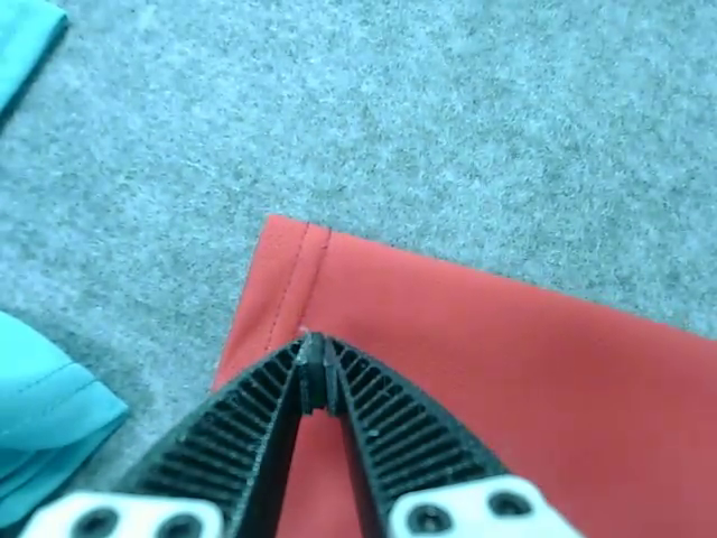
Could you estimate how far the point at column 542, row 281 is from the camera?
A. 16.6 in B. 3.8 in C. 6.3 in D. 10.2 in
C.
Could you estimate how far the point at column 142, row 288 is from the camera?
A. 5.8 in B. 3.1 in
A.
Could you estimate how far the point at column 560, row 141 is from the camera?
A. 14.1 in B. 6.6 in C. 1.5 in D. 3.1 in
B.
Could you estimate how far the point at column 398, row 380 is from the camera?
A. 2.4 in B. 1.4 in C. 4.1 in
C.
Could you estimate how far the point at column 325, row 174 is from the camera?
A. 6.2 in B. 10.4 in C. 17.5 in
A.
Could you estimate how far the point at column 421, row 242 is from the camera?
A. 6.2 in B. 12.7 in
A.
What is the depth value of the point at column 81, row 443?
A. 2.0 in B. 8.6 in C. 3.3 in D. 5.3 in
D.
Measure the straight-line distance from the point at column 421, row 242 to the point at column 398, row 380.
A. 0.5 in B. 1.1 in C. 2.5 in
C.
